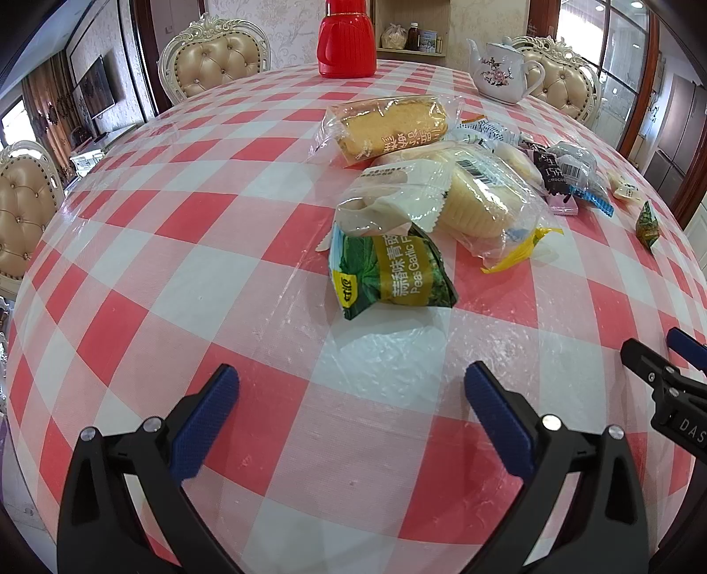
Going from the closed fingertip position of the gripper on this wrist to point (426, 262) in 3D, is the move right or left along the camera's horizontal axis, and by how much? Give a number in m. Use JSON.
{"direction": "right", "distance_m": 0.035}

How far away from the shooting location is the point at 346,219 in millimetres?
136

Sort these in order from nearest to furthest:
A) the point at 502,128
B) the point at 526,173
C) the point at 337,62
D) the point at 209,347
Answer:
the point at 209,347 < the point at 526,173 < the point at 502,128 < the point at 337,62

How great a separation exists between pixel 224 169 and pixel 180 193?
0.163 ft

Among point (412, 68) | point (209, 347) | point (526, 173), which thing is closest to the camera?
point (209, 347)

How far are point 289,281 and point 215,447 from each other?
0.309 ft

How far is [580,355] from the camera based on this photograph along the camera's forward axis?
4.52 inches

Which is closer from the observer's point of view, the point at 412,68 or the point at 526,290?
the point at 526,290

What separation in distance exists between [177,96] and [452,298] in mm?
1290

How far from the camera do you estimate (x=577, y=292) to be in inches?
5.53

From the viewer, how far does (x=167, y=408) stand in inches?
4.03

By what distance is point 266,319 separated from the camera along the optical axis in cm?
13.3

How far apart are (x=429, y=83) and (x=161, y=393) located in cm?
69.7

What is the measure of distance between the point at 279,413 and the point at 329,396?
0.076 feet

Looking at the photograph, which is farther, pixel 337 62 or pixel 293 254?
pixel 337 62

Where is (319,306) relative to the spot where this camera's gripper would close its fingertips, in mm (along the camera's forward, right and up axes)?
(7, -16, 27)

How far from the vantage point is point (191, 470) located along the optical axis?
0.197 ft

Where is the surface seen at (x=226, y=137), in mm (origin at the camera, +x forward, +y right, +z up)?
(282, -162, 197)

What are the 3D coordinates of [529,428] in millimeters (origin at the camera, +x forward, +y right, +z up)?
(63, 54, -42)

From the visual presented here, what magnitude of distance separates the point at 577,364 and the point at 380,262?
5.06 inches

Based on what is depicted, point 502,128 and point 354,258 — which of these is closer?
point 354,258

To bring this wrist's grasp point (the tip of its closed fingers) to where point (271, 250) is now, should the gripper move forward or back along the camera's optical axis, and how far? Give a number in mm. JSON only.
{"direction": "forward", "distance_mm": 30}

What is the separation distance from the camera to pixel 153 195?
0.701 ft

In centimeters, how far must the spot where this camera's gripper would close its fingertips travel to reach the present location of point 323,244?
7.3

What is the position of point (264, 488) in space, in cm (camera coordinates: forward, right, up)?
(8.6, -3.6, -8.1)

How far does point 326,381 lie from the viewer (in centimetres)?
11.5

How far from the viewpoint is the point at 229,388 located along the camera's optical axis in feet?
0.331
